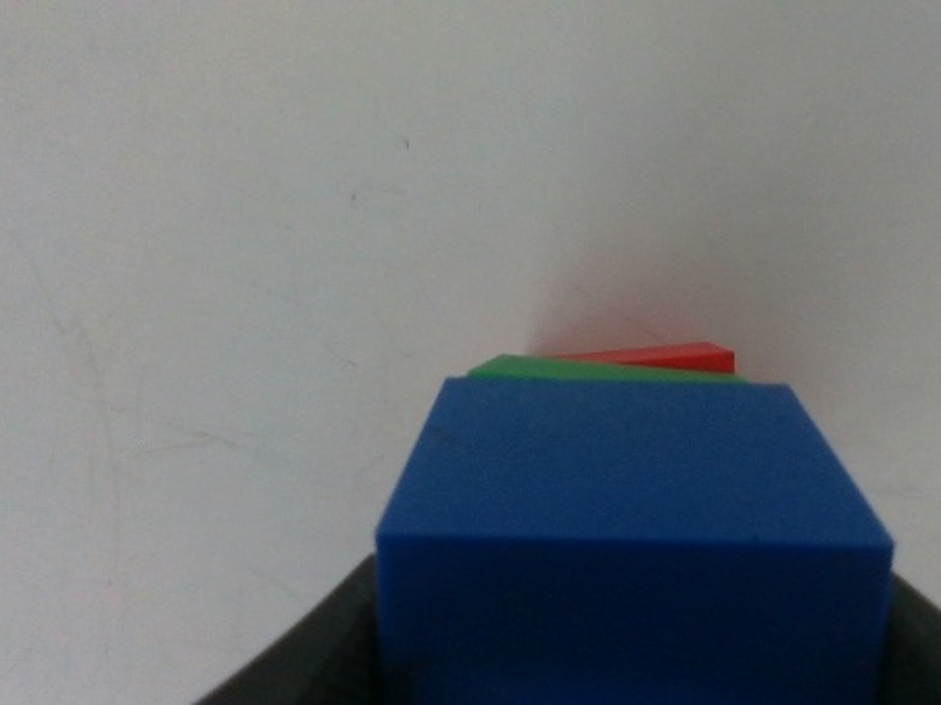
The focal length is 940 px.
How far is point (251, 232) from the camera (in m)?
0.243
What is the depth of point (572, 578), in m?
0.093
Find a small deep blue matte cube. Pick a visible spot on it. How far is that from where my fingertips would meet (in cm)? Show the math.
Where the fingertips would meet: at (618, 624), depth ≈ 11.9 cm
Small deep blue matte cube: at (637, 549), depth ≈ 9.3 cm
Ahead = object depth - fingertip depth = 9.3 - 11.9 = -2.6 cm
Right of the fingertips ≈ 0.0 cm
Down from the fingertips ≈ -1.4 cm
Straight-line distance = √(ahead² + right² + down²) = √((-2.6)² + 0.0² + (-1.4)²) = 3.0 cm
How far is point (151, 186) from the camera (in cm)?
24.3
